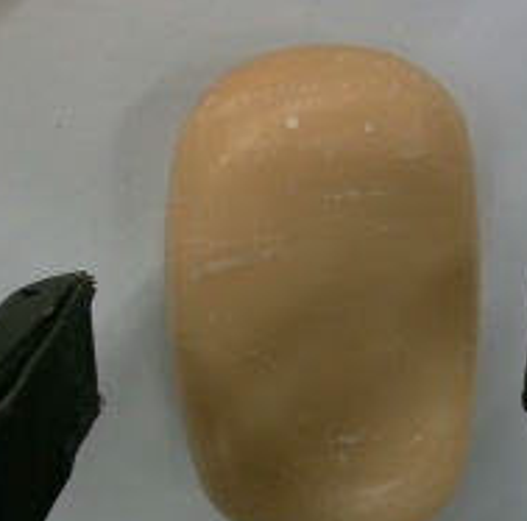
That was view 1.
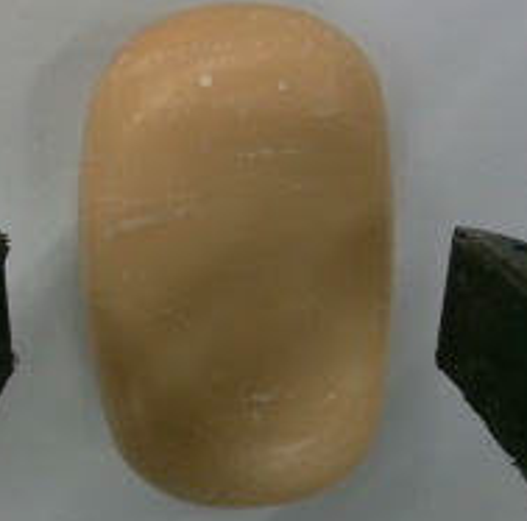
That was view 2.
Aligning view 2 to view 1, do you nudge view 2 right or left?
Right

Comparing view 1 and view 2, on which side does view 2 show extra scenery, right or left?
Right

